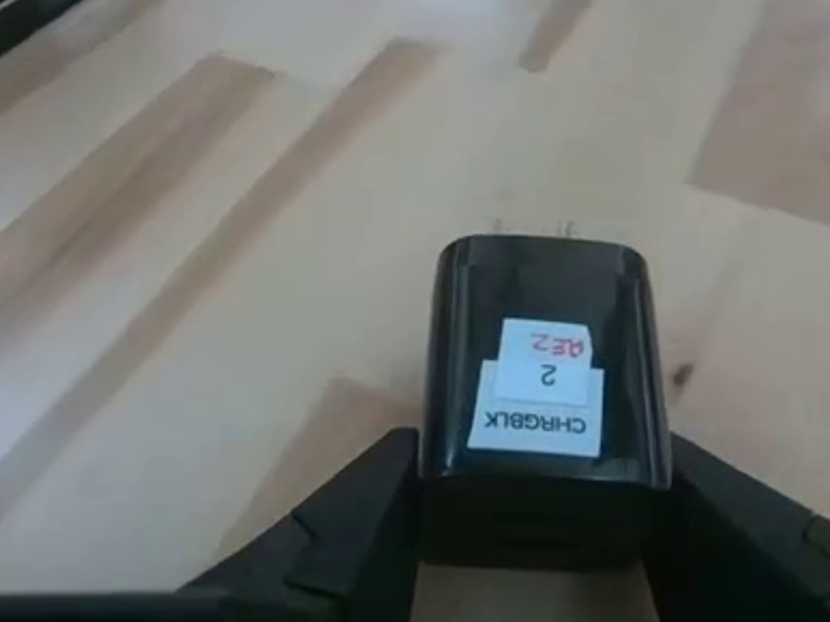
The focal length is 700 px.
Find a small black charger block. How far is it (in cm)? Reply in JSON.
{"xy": [547, 470], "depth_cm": 7.9}
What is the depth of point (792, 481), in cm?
11.3
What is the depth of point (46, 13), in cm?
20.0
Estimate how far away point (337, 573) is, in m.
0.06
